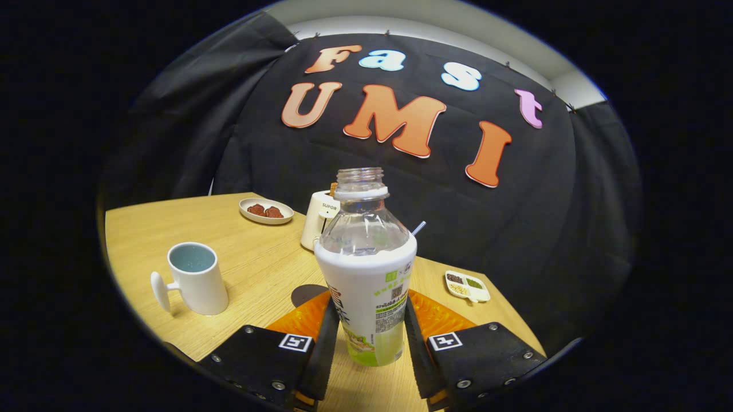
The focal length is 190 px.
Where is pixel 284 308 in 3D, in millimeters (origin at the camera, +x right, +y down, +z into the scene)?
(-129, 164, 226)

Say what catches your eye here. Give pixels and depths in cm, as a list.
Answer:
- worktop (252, 269): 28.1 cm

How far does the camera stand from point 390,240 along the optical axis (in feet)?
0.290

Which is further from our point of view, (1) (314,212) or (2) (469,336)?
(1) (314,212)

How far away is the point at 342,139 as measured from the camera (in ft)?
2.019

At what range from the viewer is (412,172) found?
591mm

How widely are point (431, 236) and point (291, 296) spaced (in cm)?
49.9

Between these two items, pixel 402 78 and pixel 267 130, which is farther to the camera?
pixel 267 130

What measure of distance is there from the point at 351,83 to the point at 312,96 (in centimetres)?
17.6

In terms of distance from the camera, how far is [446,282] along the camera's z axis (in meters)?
0.423

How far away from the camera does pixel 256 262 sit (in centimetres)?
30.3

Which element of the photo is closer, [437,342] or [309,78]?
[437,342]

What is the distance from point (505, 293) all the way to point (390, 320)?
0.856 meters

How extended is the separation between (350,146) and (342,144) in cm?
3.5

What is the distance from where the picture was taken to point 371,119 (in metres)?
0.579

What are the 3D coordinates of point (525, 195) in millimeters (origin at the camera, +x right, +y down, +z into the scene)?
(584, -78, 529)

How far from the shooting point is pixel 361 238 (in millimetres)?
87

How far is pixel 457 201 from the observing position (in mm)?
583
